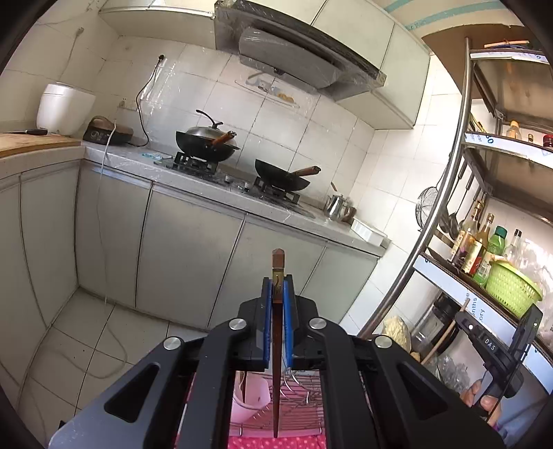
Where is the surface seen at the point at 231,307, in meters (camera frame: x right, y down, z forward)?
(-0.221, 0.387, 0.970)

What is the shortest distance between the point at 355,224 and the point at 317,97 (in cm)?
87.1

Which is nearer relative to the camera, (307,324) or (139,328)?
(307,324)

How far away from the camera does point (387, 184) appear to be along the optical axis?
1.175 metres

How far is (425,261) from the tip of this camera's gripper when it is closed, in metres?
0.514

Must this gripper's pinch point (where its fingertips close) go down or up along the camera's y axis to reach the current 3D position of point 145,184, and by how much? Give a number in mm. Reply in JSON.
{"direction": "up", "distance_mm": 197}

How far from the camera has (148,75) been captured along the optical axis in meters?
0.894

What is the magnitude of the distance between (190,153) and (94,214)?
1.724 feet

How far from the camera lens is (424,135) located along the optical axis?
93.5 cm

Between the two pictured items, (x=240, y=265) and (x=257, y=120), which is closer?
(x=240, y=265)

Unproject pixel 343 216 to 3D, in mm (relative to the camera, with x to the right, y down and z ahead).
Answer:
(390, -70, 1208)

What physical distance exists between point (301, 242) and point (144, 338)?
35.21 inches

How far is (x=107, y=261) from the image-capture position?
2.411ft

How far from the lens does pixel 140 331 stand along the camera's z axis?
2.624 ft

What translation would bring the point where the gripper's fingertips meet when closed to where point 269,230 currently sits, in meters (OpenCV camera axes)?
(-0.029, -0.026, 0.739)

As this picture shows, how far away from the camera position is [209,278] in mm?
886

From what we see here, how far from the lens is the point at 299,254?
94.3cm

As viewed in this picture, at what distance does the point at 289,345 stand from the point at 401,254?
108.9 cm

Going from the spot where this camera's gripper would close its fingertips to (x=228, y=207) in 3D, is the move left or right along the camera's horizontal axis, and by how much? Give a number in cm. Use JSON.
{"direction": "left", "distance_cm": 18.3}

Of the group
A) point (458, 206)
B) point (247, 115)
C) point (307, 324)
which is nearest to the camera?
point (307, 324)

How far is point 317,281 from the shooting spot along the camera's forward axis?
1026 millimetres

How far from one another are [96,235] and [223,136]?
69.9 centimetres

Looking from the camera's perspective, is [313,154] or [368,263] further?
[313,154]

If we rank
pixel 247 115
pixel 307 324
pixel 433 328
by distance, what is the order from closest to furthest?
pixel 307 324, pixel 433 328, pixel 247 115

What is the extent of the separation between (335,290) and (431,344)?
0.629 metres

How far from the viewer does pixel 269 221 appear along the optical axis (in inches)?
33.67

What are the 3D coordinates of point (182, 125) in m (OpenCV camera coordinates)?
(-0.576, -0.622, 1.099)
